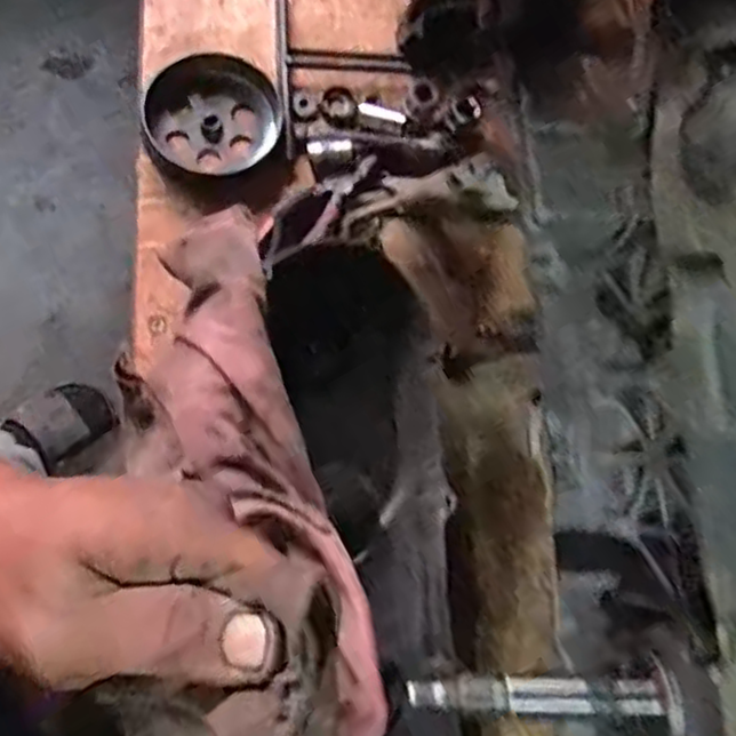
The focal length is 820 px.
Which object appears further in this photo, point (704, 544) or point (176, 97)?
point (176, 97)

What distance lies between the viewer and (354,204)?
2.165ft

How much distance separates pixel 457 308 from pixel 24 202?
3.243 ft

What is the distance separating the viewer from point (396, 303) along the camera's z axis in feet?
2.016

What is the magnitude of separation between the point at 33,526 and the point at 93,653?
43 millimetres

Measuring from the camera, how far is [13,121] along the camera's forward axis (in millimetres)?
1401

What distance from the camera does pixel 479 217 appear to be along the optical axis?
693 millimetres

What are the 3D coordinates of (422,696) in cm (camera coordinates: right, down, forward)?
(1.8, 12.4, 35.5)

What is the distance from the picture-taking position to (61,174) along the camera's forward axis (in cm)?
138.0

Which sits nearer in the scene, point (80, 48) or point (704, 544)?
point (704, 544)

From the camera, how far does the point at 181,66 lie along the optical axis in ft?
2.130

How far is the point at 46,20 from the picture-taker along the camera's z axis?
148.8cm

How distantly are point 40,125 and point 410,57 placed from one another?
0.971 meters

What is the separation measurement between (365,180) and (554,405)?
29.8cm

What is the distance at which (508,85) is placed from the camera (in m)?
0.473

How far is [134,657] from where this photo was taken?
9.44 inches

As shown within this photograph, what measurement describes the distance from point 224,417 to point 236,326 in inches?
2.11

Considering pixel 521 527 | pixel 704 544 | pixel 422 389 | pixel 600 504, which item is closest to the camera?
pixel 704 544

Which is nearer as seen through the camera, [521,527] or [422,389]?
[422,389]

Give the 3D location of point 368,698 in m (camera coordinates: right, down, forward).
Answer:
(-0.003, 0.146, 0.411)

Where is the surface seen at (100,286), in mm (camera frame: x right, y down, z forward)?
(-455, -136, 1340)

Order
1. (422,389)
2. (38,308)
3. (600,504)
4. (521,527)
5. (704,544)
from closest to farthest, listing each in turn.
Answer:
(704,544), (600,504), (422,389), (521,527), (38,308)

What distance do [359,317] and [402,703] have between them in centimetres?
24.7
